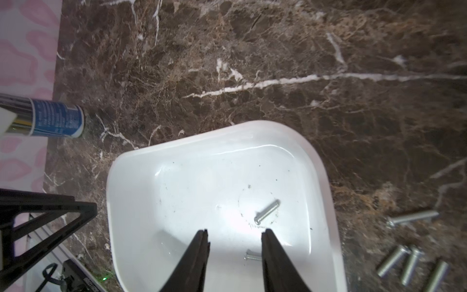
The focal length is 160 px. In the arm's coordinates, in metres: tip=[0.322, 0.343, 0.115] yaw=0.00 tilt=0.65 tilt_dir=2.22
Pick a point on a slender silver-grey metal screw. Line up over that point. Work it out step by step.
Slender silver-grey metal screw: at (261, 215)
Where the gripper would land: (269, 198)
Gap right in the picture: about -0.009 m
Gap up in the picture: about -0.019 m
Picture right, in the arm's axes = (cos(yaw), sin(yaw)) = (cos(0.00), sin(0.00)) = (1.000, 0.000)
Picture up, in the arm's axes = (-sin(yaw), cos(yaw)) = (0.000, 1.000)
Move = gap right * picture right + gap up * picture up = -0.009 * (1.000, 0.000) + (-0.019) * (0.000, 1.000) = (-0.009, -0.019) m
Goal = tip + move = (0.322, 0.343) + (-0.009, -0.019) = (0.313, 0.324) m
Distance to move = sqrt((-0.009)^2 + (-0.019)^2) = 0.021 m
Lined up before the move (within 0.02 m)? 0.021 >= 0.02, so no
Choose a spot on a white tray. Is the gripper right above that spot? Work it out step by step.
White tray: at (184, 186)
Where the gripper would land: (269, 198)
Gap right in the picture: about -0.122 m
Gap up in the picture: about 0.003 m
Picture right, in the arm's axes = (cos(yaw), sin(yaw)) = (cos(0.00), sin(0.00)) = (1.000, 0.000)
Picture up, in the arm's axes = (-sin(yaw), cos(yaw)) = (0.000, 1.000)
Move = gap right * picture right + gap up * picture up = -0.122 * (1.000, 0.000) + 0.003 * (0.000, 1.000) = (-0.122, 0.003) m
Goal = tip + move = (0.322, 0.343) + (-0.122, 0.003) = (0.200, 0.346) m
Distance to move = sqrt((-0.122)^2 + 0.003^2) = 0.122 m
Lined up (within 0.02 m)? 0.122 >= 0.02, so no
